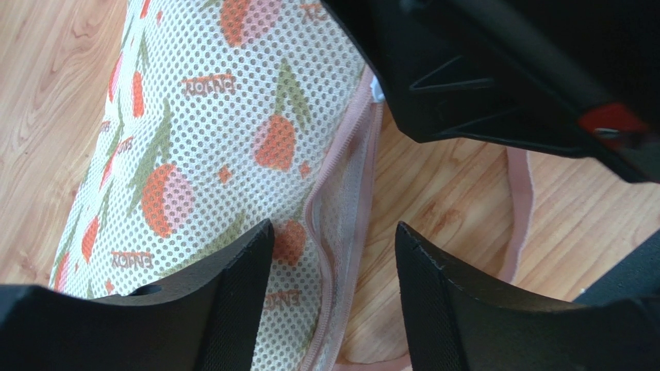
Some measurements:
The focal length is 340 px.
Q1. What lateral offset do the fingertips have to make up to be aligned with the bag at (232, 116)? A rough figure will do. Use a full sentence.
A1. Taken left-right from the claw, the bag at (232, 116) is located 40 mm to the left.

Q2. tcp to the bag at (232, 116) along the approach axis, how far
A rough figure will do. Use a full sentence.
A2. The bag at (232, 116) lies ahead of the gripper tips, along the gripper axis, by 27 mm.

